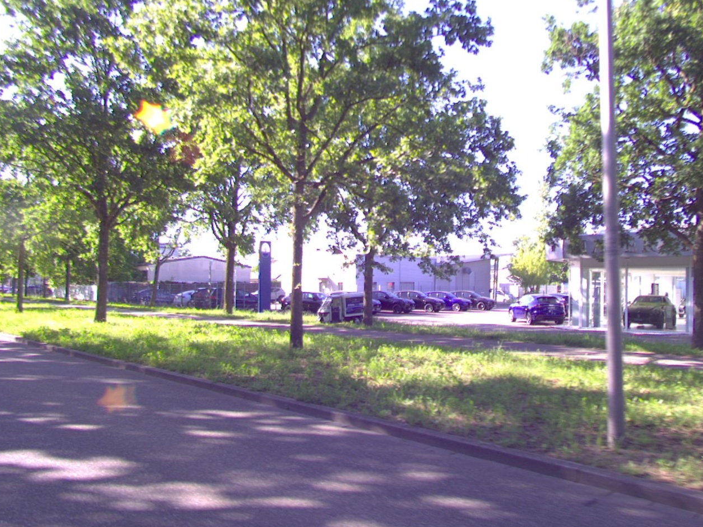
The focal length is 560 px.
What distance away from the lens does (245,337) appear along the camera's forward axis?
52.7 feet

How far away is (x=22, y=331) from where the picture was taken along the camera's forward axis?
19.0 m

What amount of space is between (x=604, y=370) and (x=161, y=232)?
2254 centimetres

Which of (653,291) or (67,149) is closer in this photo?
(67,149)

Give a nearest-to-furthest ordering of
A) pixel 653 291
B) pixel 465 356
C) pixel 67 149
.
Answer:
pixel 465 356
pixel 67 149
pixel 653 291

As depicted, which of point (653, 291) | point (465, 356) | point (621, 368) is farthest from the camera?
point (653, 291)

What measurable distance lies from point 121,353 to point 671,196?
13.2 m

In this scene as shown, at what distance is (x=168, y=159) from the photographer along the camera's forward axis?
63.8 ft

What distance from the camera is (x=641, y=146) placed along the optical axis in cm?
1415

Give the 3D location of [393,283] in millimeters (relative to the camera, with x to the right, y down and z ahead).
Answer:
(4111, 1903, 53218)

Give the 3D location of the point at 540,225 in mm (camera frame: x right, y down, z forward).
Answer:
(22271, -4325, 63640)

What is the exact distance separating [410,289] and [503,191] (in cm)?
4314

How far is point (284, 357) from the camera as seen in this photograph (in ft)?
37.5

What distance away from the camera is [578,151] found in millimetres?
12815

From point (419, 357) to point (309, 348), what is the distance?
3163 millimetres

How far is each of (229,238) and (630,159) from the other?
878 inches

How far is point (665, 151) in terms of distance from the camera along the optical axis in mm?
12878

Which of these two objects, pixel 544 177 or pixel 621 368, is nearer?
pixel 621 368

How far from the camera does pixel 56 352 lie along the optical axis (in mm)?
14300

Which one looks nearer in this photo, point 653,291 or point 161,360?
point 161,360

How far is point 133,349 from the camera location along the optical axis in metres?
13.4

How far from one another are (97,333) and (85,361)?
18.1ft

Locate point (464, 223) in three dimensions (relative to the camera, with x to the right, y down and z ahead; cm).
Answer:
(429, -148, 2065)
